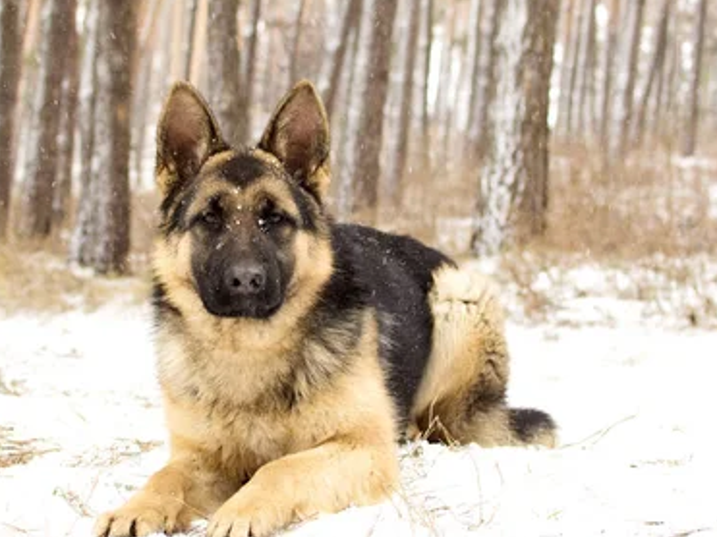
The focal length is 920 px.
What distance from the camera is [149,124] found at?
50.8 meters

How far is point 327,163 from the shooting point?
14.3 feet

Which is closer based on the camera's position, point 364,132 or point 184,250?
point 184,250

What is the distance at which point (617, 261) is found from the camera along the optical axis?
31.8ft

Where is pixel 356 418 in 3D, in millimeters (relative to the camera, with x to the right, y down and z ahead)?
(-9, 608, 3729)

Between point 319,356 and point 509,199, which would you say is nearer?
point 319,356

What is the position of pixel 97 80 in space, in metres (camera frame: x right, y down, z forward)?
(-3.57, -2.58, 12.49)

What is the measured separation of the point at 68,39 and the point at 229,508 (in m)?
16.0

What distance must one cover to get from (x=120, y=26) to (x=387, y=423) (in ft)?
33.2

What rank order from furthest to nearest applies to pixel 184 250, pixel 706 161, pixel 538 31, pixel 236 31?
pixel 706 161 → pixel 236 31 → pixel 538 31 → pixel 184 250

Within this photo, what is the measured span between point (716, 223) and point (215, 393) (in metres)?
8.58

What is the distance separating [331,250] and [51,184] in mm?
12616

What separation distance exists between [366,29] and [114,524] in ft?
41.7

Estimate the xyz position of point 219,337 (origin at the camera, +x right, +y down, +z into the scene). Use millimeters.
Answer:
(-596, 293, 3906)

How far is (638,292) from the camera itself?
842cm

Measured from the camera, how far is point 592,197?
38.9ft

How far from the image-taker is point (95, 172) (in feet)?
41.5

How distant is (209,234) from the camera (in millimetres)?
3929

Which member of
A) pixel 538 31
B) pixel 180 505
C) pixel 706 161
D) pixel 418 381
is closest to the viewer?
pixel 180 505

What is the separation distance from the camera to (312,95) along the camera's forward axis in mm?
4169

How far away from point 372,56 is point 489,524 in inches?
485

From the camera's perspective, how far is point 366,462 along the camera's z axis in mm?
3511

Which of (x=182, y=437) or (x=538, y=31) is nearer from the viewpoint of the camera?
(x=182, y=437)
